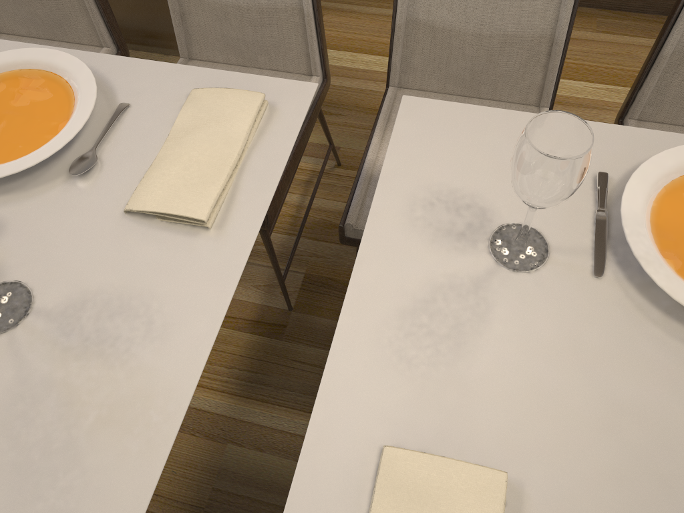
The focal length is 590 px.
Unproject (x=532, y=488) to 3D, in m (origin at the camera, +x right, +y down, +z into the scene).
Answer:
(0.21, 0.29, 0.66)

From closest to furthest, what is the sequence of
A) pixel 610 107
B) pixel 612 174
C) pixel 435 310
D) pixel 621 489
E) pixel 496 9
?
1. pixel 621 489
2. pixel 435 310
3. pixel 612 174
4. pixel 496 9
5. pixel 610 107

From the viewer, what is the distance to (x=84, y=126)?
102 centimetres

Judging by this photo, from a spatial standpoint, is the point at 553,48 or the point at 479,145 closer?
the point at 479,145

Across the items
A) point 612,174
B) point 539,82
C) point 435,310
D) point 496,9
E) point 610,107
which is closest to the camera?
point 435,310

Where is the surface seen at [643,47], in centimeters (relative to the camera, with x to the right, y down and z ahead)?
(111, -68, 218)

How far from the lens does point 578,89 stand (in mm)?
2080

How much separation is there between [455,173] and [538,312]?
0.25 m

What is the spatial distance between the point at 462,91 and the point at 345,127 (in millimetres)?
661

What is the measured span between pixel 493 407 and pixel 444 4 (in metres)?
0.89

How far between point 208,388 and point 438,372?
95 centimetres

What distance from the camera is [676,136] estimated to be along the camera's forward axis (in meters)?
0.94

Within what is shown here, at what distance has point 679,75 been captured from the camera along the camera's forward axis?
1.26 metres

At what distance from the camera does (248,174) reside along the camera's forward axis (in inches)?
37.0

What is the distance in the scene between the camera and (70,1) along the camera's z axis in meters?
1.53

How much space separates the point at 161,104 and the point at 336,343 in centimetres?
55

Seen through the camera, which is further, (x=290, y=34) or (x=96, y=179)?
(x=290, y=34)

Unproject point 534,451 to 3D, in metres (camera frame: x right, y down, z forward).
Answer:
(0.22, 0.25, 0.68)

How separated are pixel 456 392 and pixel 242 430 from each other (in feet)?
2.91

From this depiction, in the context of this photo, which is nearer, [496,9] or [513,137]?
[513,137]

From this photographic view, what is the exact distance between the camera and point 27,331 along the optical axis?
2.63 ft

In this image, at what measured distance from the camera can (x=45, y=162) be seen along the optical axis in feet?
3.20

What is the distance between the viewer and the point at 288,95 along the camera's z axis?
40.8 inches
